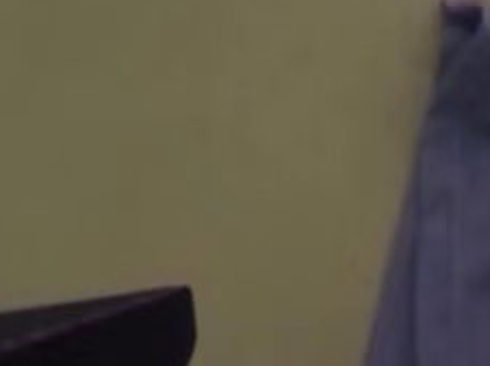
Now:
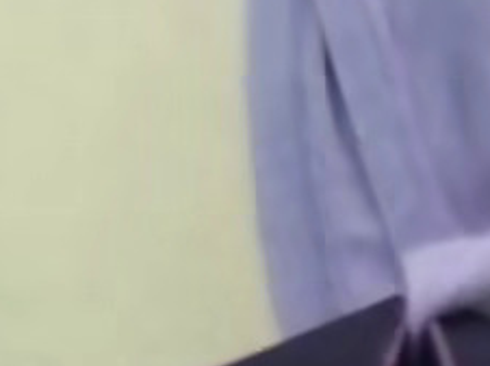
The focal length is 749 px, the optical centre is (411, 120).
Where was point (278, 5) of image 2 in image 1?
out of view
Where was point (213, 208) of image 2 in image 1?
out of view
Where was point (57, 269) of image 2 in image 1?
out of view
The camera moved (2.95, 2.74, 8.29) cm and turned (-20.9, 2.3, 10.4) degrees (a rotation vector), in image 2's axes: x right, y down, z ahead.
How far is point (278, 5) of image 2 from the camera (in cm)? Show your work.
In image 1: out of view, so can't triangulate
Depth by eye ≈ 22.5 cm
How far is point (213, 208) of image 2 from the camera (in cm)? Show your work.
In image 1: out of view, so can't triangulate
Depth by eye ≈ 21.9 cm
